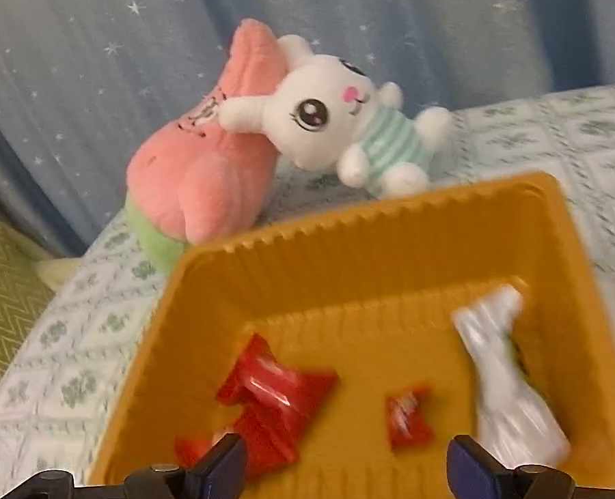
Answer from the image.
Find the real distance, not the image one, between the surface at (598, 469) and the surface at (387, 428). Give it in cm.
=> 13.2 centimetres
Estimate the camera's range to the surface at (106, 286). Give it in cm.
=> 56.7 centimetres
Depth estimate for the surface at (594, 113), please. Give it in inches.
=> 19.0 inches
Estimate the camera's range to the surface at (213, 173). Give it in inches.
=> 16.6 inches
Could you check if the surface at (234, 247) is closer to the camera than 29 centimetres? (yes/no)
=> No
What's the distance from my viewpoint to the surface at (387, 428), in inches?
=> 10.8 inches
